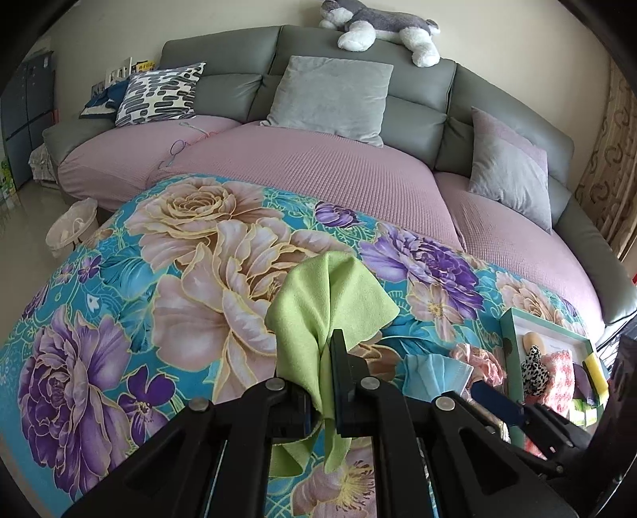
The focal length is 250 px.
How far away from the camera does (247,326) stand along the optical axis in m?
0.227

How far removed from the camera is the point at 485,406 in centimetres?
14.0

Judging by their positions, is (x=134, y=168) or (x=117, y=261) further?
(x=134, y=168)

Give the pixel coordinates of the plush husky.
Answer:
[382,29]

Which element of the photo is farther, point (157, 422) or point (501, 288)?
point (501, 288)

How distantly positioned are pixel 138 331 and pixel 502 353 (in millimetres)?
439

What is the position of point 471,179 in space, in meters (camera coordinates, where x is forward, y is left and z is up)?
(0.640, -0.504, 0.311)

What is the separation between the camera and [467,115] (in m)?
0.698

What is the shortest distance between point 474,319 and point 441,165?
76.9 centimetres

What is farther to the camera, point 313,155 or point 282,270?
point 313,155

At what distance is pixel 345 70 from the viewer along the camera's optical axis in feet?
2.094

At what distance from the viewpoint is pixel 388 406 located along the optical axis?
6.6 cm

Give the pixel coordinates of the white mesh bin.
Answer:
(71, 229)

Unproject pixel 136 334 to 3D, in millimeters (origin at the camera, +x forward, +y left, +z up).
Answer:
(193, 183, -61)

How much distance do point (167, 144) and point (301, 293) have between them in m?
0.746

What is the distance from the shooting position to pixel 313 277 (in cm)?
11.8

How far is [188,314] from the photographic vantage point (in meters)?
0.221

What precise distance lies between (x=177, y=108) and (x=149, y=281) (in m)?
0.932

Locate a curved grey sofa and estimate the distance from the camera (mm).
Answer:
(418, 95), 716 mm

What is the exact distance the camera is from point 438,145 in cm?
77.3
